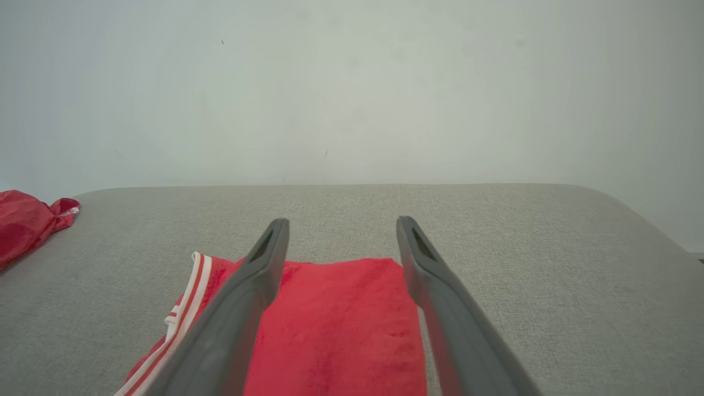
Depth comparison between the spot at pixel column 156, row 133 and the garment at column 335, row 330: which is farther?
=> That would be the spot at pixel column 156, row 133.
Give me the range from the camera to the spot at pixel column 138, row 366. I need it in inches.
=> The camera is 8.2 in from the spot at pixel column 138, row 366.
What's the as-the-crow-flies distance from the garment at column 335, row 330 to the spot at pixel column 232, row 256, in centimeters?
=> 17.7 cm or so.
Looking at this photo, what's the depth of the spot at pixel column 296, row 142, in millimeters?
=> 628 mm from the camera.
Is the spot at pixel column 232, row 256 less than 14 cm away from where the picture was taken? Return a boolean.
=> False
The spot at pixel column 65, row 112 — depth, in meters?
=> Looks like 0.661 m.
